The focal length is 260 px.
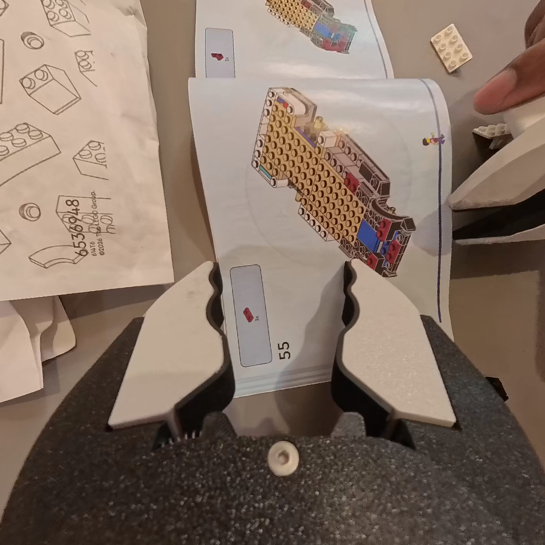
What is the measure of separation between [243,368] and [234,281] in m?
0.046

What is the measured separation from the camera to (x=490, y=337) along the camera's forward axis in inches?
6.01

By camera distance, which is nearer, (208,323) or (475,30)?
(208,323)

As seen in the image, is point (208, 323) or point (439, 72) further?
point (439, 72)

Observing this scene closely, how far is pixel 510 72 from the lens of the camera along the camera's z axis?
0.103 metres

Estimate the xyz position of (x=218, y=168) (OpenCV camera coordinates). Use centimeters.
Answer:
(-2.6, -5.0, 13.0)

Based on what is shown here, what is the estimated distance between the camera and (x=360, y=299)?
0.095m

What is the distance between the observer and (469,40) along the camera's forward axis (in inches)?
8.13

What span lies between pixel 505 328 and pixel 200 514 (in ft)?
0.637

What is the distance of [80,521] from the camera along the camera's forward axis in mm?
42

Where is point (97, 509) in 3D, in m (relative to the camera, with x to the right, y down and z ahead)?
(-0.029, 0.040, 0.043)

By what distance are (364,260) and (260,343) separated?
0.240 feet

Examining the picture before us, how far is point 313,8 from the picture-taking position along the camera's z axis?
189 millimetres

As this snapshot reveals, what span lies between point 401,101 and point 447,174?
4.6 centimetres

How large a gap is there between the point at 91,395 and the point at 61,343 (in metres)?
0.091

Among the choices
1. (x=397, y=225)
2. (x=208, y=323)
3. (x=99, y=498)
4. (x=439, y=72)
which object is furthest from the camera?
(x=439, y=72)

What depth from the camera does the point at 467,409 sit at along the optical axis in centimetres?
5.8

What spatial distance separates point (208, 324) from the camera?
0.087m

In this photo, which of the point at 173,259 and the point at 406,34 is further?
the point at 406,34

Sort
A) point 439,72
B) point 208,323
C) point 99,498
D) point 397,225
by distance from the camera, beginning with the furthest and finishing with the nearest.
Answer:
point 439,72
point 397,225
point 208,323
point 99,498

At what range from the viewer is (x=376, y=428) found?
64mm

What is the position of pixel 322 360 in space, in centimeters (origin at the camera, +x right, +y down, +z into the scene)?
(2.8, 4.9, 14.0)

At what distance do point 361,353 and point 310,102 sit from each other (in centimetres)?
12.3
